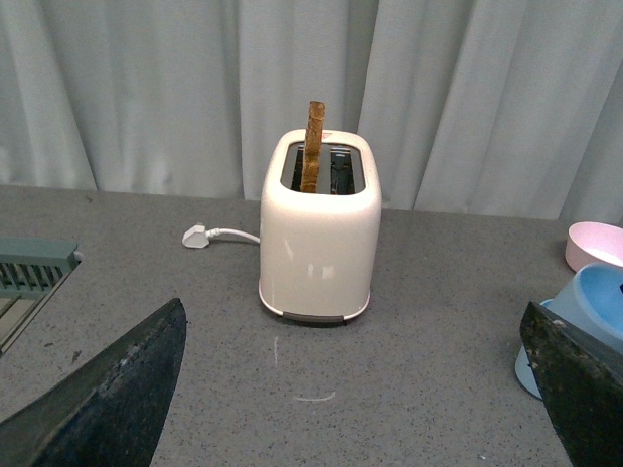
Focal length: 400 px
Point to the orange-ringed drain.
I can't spot any orange-ringed drain.
Is the spot at pixel <87, 452> or the spot at pixel <472, 75> the nearer one? Use a full sentence.
Of the spot at pixel <472, 75> and the spot at pixel <87, 452>, the one nearer the lens is the spot at pixel <87, 452>.
Where in the image do you see a white plug, and how far from the camera (in centimetres)?
<196, 236>, 59.0 centimetres
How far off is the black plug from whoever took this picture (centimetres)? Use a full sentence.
I can't answer that: there isn't a black plug in the photo.
